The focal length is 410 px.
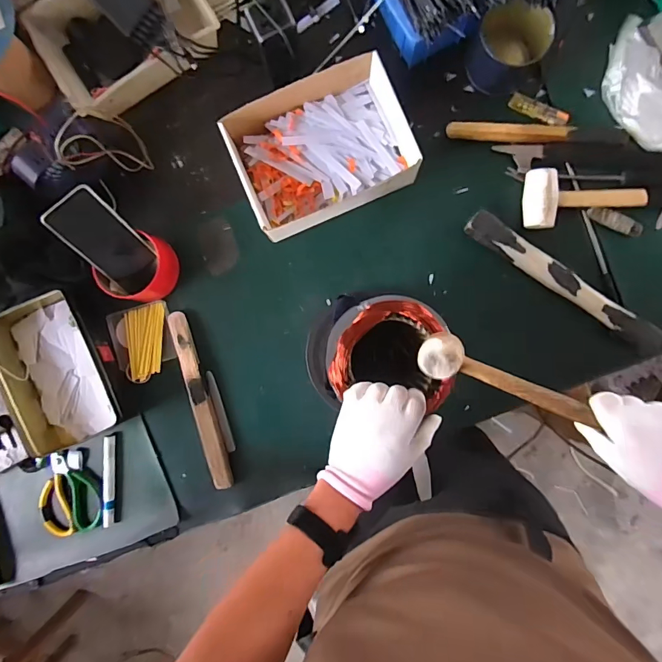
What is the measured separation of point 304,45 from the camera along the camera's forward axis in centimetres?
64.7

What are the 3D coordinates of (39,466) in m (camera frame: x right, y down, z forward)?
(-0.473, 0.221, 0.667)

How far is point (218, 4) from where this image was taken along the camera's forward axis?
62.7 centimetres

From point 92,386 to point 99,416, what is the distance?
47 millimetres

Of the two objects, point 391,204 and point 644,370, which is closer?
point 391,204

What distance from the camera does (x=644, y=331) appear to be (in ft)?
1.957

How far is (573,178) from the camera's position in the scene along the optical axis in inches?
24.60

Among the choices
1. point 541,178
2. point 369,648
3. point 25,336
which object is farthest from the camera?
point 25,336

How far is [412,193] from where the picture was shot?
629mm

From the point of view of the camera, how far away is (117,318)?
671mm

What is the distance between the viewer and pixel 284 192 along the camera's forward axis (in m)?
0.632

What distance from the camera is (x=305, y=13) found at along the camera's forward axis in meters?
0.643

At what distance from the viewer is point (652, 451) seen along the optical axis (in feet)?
1.158

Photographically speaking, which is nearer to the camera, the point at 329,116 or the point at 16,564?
the point at 329,116

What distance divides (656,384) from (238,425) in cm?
109.4

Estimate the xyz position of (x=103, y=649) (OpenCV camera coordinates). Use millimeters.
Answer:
(-793, 1109, 1430)

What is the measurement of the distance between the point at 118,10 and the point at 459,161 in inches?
21.16

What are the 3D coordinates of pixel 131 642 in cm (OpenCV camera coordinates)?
(-71.1, 110.9, 146.0)

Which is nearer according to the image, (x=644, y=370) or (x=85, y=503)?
(x=85, y=503)

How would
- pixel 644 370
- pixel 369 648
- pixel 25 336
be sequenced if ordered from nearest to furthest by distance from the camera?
pixel 369 648
pixel 25 336
pixel 644 370

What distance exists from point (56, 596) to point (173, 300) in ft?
4.968

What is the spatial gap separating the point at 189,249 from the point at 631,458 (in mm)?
623

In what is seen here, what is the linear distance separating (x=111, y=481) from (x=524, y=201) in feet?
2.561
